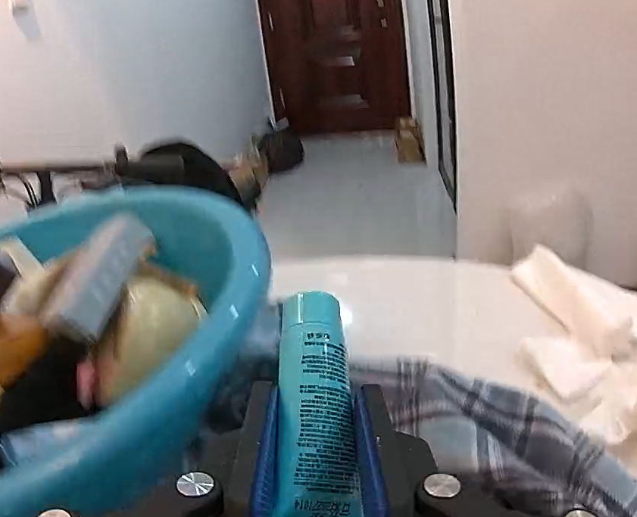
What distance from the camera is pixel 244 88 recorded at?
317.4 cm

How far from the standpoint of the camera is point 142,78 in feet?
5.92

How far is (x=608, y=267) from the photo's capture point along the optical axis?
1.40 meters

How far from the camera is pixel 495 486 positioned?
0.17 m

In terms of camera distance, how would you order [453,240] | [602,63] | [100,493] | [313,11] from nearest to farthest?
[100,493] < [602,63] < [453,240] < [313,11]

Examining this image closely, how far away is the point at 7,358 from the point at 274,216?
96.12 inches

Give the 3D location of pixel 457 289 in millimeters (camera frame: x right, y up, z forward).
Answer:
(117, -26, 380)

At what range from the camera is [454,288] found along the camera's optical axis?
0.38m

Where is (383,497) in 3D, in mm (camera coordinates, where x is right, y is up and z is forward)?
(12, -43, 77)

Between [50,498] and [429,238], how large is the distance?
6.942 feet

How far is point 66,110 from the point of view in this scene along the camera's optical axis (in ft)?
4.32

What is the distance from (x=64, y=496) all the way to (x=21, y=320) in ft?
0.42

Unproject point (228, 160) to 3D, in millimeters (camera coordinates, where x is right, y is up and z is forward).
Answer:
(-561, 614, 2845)

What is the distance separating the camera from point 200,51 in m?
2.41

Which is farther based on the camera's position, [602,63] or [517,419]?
[602,63]

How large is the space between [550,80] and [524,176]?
0.32 metres

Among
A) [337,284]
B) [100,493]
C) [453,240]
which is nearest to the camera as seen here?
[100,493]

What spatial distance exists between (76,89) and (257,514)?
5.417 feet

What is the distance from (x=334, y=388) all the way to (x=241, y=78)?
3.35 metres

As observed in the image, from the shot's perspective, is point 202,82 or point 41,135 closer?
point 41,135

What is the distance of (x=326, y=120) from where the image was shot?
3.95 m

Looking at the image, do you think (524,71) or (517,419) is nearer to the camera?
(517,419)

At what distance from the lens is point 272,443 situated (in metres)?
0.10
